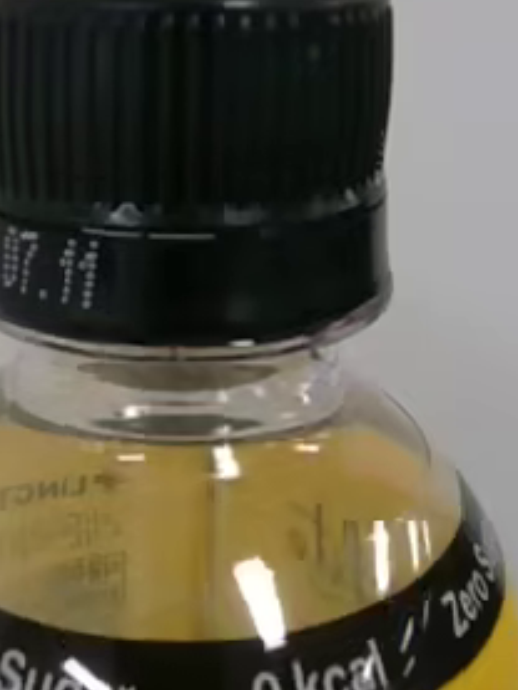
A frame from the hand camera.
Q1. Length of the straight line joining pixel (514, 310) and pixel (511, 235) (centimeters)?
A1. 2.2 centimeters

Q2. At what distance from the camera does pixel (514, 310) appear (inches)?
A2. 11.3 inches

